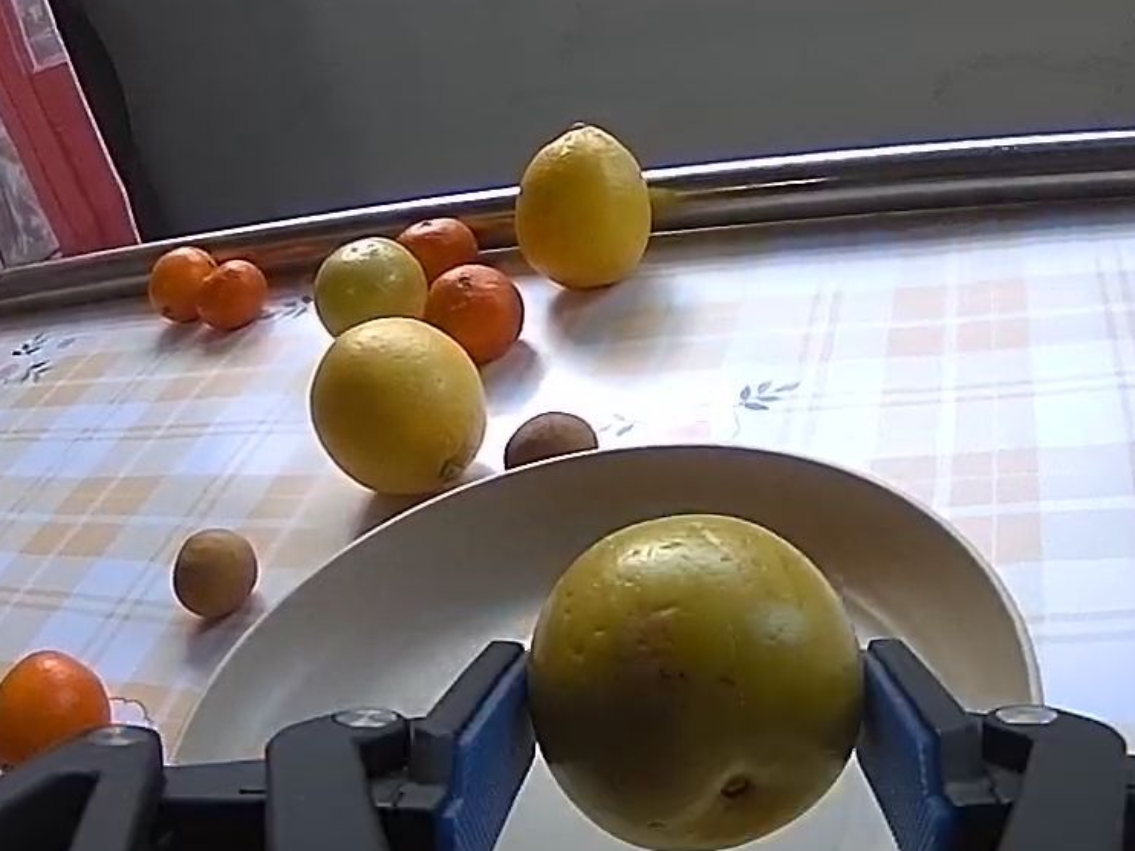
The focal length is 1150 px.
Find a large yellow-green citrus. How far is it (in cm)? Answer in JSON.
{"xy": [696, 674], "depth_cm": 11.7}
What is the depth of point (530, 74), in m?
1.548
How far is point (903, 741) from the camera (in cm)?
10.9
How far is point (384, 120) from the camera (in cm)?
163.2
